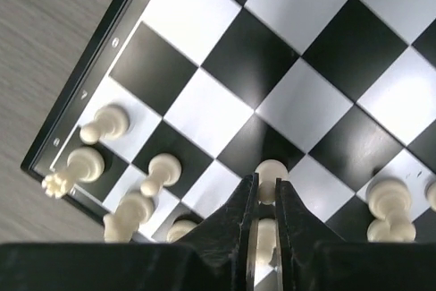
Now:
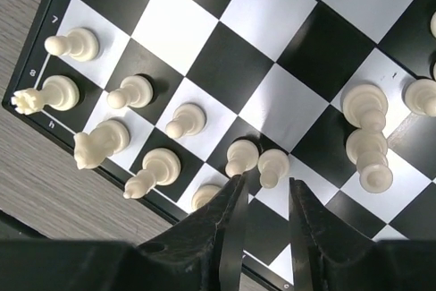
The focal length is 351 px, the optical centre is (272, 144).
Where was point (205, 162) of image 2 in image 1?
hidden
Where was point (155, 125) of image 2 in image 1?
[181, 199]
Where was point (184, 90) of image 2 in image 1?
[213, 171]
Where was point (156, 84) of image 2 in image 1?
[185, 163]
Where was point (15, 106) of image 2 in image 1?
[35, 171]
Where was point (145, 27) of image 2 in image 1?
[178, 110]
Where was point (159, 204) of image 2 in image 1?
hidden
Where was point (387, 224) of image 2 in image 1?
out of view
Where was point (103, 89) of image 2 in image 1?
[129, 164]
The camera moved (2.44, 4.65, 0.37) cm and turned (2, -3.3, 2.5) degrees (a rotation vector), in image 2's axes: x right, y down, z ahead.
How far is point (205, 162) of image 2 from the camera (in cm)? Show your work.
Match in image 1: hidden, so can't triangulate
Depth by eye ≈ 18.2 cm
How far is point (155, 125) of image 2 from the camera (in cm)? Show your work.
Match in image 1: (181, 199)
Lens distortion: small
Without the rotation = (181, 199) rotated by (-2, 3.3, -2.5) degrees = (204, 214)
Parallax in y = 214 − 125 = 89 px
Pixels from centre = 214 − 144 = 70 px
Depth = (focal length × move down − pixels from centre × move ahead) / parallax = (351 × 4.65 − 70 × 0.37) / 89 = (1632.15 − 25.9) / 89 = 1606.25 / 89 = 18.0 cm
